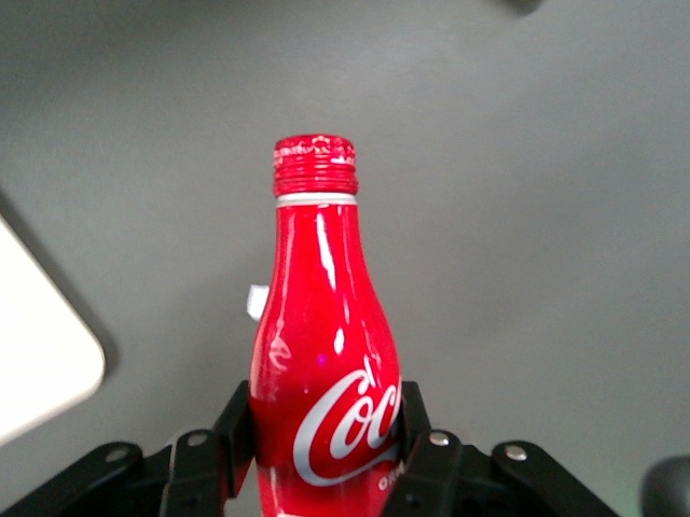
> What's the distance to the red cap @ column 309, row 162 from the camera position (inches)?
about 5.0 inches
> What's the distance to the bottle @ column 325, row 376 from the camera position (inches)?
about 4.7 inches
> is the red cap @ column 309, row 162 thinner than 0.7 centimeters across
nope
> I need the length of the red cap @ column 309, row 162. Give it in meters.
about 0.026 meters
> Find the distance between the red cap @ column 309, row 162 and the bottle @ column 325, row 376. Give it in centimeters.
about 6.5 centimeters
